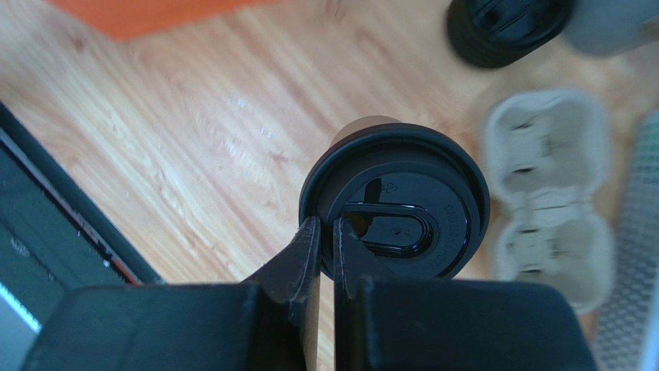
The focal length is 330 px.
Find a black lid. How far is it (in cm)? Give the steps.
Pixel: (397, 178)
Opposite edges: (300, 200), (488, 200)
Size in pixels = 488 - 300 = 188 px
Physical size ≈ 8.2 cm
Depth = focal length · physical size / size in pixels = 330 · 8.2 / 188 = 14.4 cm
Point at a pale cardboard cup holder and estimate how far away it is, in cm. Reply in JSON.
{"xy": [545, 127], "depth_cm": 33.4}
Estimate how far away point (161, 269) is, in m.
0.399
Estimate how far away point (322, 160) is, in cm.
14.7
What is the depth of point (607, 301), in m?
0.351
